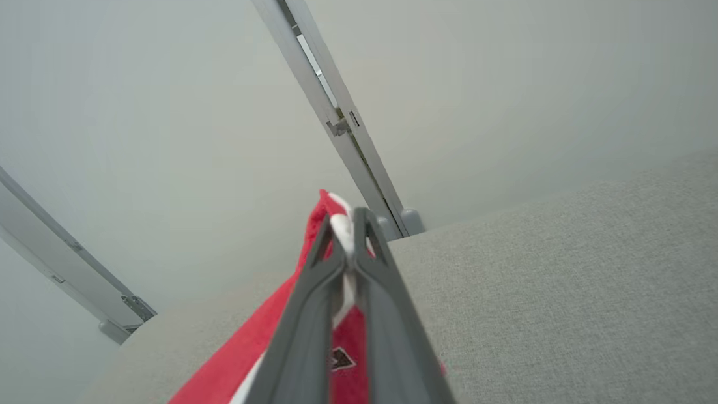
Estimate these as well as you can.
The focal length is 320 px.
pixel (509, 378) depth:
26 cm
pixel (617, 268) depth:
30 cm
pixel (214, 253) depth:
93 cm
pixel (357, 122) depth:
66 cm
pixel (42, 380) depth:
84 cm
